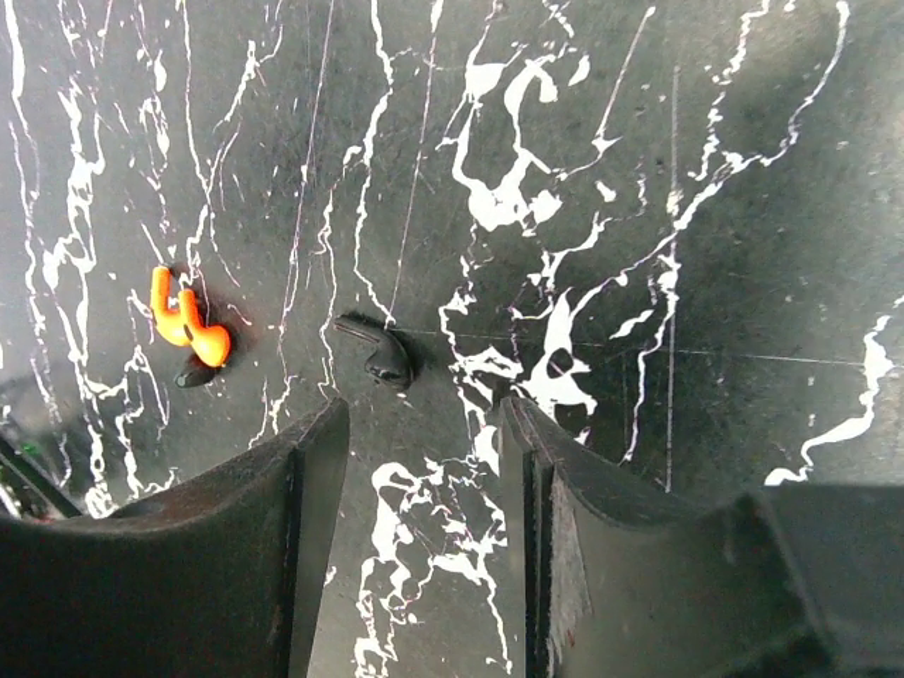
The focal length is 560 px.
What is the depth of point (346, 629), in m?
0.25
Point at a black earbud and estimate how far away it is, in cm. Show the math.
Location: (387, 363)
Edges: (354, 318), (405, 387)
Size in pixels = sqrt((405 - 354)^2 + (387 - 318)^2) = 86 px
Real size ≈ 2.8 cm
Distance = focal length * real size / size in pixels = 560 * 2.8 / 86 = 18.2 cm
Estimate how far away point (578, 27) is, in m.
0.12
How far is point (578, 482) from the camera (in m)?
0.09
